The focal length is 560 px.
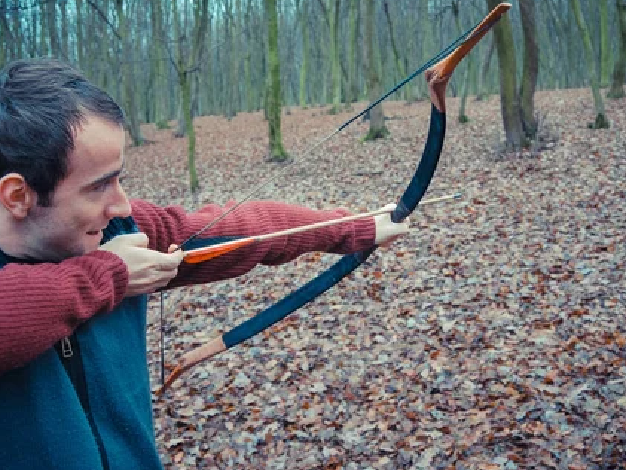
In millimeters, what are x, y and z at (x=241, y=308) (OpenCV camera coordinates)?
(-697, 724, 5646)

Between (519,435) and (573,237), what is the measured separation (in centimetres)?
320

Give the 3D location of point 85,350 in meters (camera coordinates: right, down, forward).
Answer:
(-0.44, 0.22, 1.14)

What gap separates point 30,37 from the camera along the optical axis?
66.6ft

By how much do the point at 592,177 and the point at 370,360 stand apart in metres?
4.84

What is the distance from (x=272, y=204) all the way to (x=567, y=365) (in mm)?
3153

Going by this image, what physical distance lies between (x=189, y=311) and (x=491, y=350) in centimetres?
301

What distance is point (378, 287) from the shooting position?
5590 millimetres

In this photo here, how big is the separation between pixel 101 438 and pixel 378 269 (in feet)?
16.0

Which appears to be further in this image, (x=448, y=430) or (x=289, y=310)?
(x=448, y=430)

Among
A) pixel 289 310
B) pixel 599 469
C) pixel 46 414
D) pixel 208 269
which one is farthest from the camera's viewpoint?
pixel 599 469

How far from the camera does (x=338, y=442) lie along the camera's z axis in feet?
11.9

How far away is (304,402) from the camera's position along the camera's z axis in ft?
13.3

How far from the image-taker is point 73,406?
3.57ft

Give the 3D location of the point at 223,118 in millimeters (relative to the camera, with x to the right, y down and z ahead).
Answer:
(-4166, -5495, 26646)

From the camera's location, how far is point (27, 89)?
1042 millimetres

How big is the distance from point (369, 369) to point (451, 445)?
41.5 inches

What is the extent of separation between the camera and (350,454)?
3.51 meters

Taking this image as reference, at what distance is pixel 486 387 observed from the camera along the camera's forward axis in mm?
3890

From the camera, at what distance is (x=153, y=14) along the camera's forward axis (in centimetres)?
1399

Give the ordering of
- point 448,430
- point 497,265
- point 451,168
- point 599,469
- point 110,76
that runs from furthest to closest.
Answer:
1. point 110,76
2. point 451,168
3. point 497,265
4. point 448,430
5. point 599,469

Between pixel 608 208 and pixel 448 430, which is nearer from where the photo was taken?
pixel 448 430

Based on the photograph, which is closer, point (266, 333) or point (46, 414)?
point (46, 414)
